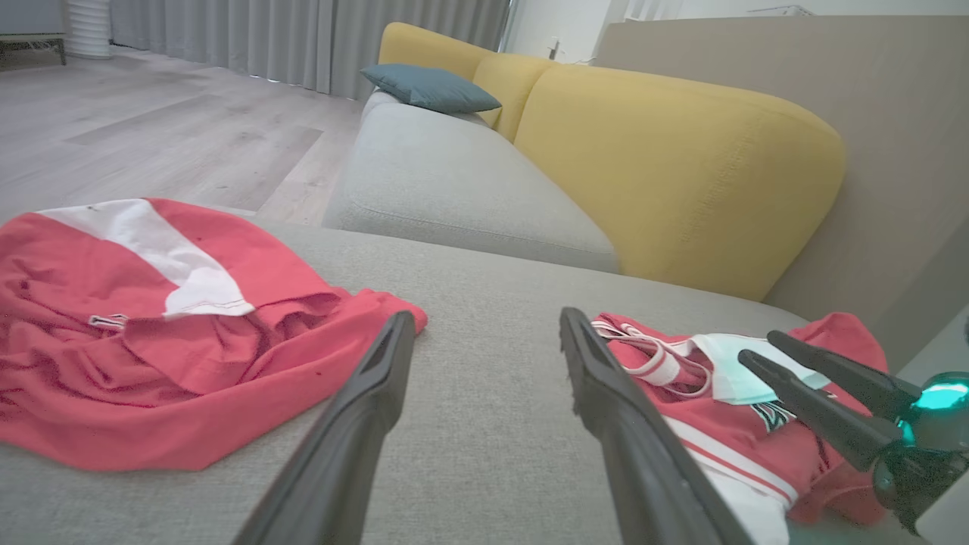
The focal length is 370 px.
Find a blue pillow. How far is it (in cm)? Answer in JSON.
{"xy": [427, 86], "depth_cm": 153.1}
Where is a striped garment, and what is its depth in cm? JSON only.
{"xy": [151, 364], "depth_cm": 17.7}
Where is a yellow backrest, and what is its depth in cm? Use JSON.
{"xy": [681, 167], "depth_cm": 68.0}
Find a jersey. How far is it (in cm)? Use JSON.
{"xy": [727, 423], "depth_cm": 24.6}
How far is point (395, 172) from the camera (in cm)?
68.4
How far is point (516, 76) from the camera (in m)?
1.675
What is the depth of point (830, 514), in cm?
25.1
